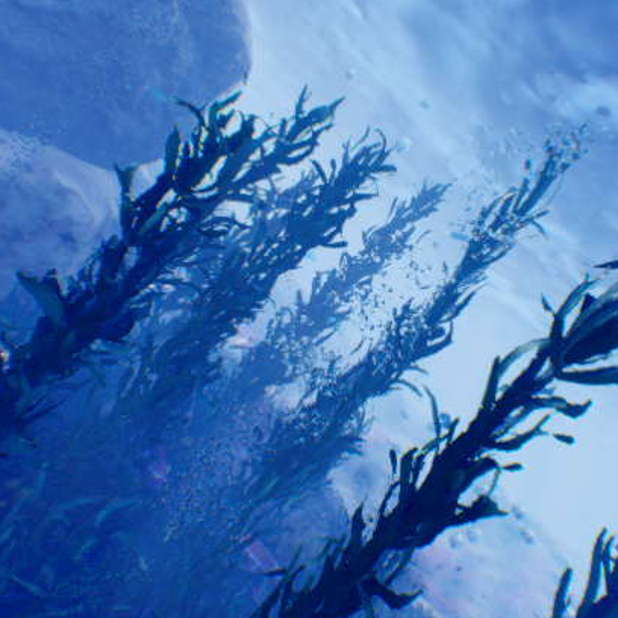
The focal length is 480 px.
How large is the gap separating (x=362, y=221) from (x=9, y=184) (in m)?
54.1

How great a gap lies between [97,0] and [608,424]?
159ft

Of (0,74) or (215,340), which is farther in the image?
(0,74)

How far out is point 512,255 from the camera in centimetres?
2518

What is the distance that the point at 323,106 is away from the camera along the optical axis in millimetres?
6053

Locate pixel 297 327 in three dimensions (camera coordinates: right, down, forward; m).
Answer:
(-0.16, 0.33, 9.61)

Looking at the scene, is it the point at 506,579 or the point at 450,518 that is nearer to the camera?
the point at 450,518

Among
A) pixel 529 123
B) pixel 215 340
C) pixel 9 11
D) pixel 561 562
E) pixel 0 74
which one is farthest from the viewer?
pixel 561 562

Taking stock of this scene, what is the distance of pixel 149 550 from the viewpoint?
8.12m

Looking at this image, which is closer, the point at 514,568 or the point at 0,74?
the point at 0,74

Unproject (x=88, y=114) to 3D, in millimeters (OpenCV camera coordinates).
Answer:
(-4363, -3978, 10152)

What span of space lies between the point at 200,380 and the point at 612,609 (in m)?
5.46

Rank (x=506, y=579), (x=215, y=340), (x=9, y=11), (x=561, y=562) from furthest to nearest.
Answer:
(x=506, y=579)
(x=561, y=562)
(x=9, y=11)
(x=215, y=340)

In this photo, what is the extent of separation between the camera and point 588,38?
9.48m

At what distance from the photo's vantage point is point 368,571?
359cm

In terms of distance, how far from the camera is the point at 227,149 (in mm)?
4409

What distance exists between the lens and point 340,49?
69.2 ft

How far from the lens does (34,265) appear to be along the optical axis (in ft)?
29.8

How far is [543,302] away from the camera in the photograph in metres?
3.12

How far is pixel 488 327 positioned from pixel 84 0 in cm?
4862

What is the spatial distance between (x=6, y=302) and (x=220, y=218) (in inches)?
182

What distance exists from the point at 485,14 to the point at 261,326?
17.6 metres

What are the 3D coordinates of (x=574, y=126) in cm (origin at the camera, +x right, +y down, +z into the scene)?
(741, -509, 1224)
